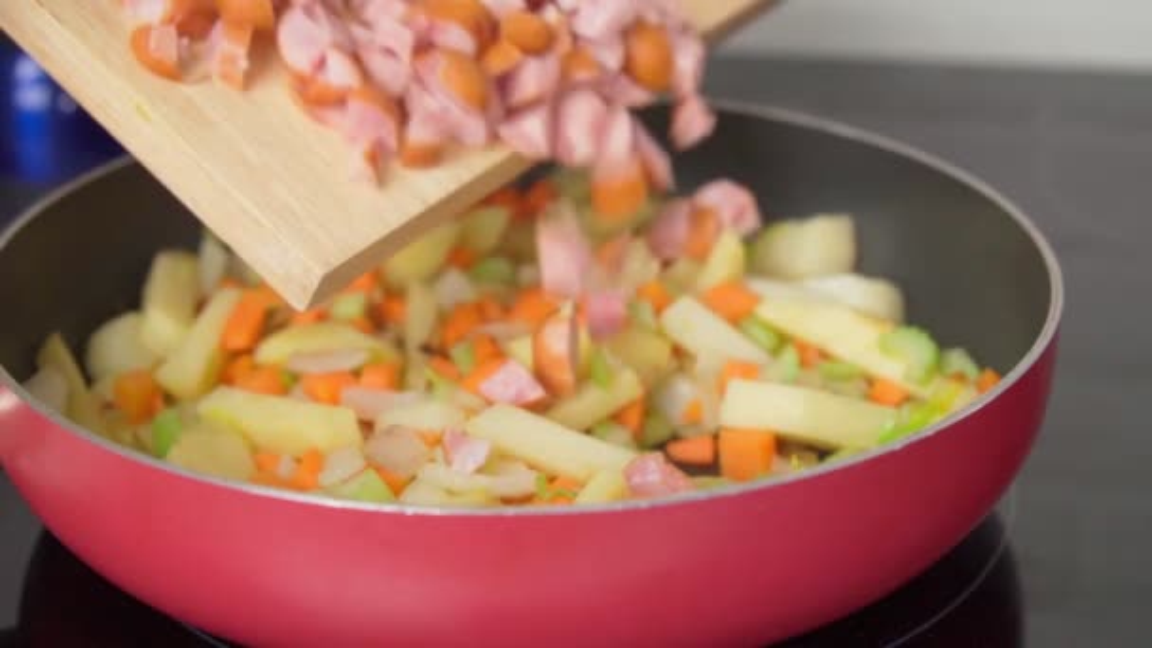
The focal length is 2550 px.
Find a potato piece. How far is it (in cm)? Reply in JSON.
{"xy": [804, 414], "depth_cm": 66.6}
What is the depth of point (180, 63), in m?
0.636
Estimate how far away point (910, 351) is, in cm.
70.6
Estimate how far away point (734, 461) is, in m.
0.673
